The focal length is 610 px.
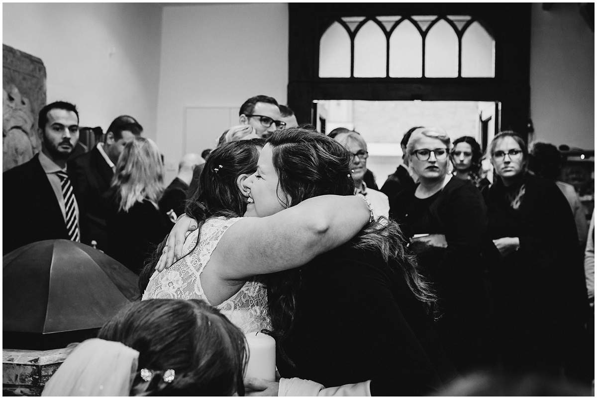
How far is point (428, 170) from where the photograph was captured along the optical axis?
10.0 ft

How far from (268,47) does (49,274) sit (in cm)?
589

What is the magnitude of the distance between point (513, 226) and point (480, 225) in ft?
1.60

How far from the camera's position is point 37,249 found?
1.95 metres

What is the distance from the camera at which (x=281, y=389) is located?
1200 mm

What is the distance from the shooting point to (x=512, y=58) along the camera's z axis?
6969mm

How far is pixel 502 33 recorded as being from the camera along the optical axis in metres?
6.98

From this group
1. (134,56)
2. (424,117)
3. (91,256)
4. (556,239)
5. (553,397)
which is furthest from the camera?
(424,117)

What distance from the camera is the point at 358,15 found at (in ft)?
23.1

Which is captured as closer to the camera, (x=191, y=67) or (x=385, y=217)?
(x=385, y=217)

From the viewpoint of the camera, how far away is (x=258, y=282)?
1.35 meters

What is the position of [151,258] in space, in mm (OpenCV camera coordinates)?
(-410, 166, 1702)

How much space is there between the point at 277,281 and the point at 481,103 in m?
7.50

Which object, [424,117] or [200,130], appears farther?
[424,117]

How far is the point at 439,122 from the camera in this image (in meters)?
9.93

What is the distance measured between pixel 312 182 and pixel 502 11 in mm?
6466

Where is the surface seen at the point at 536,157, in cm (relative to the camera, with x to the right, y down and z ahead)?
(151, -27, 384)

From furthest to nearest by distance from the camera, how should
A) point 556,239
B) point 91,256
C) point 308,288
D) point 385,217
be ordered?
point 556,239 > point 91,256 > point 385,217 > point 308,288

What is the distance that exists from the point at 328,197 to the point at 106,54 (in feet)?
17.9

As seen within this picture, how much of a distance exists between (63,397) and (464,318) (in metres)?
2.26

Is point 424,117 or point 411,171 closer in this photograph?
point 411,171

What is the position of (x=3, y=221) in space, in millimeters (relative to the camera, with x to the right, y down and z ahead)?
(-1578, 117, 3248)

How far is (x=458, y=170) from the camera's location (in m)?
4.38
